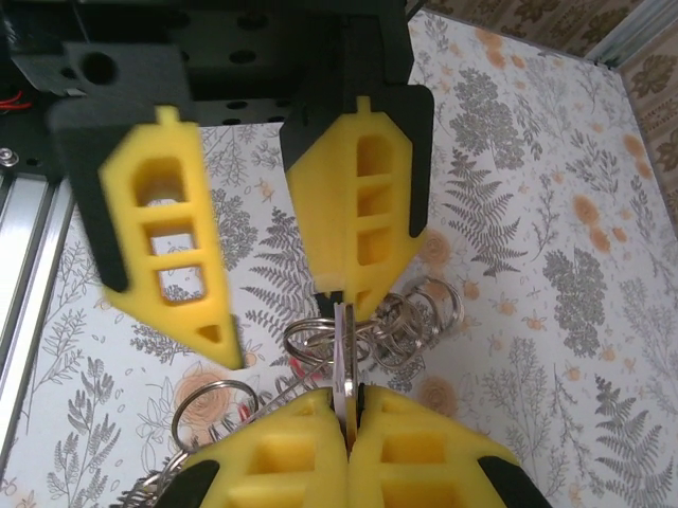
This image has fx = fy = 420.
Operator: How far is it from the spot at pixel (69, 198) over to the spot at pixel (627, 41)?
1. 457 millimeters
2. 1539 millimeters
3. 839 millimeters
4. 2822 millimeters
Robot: 3. 839 millimeters
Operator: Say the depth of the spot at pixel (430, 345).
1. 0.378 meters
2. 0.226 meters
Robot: 1. 0.378 meters
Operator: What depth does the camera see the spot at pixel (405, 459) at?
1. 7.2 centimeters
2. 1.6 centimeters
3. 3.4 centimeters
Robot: 1. 7.2 centimeters
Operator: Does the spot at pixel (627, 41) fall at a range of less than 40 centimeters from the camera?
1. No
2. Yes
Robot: 1. No
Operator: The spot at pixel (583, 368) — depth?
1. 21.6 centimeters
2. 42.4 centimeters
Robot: 2. 42.4 centimeters
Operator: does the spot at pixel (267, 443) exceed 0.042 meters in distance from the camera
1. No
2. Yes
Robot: 2. Yes
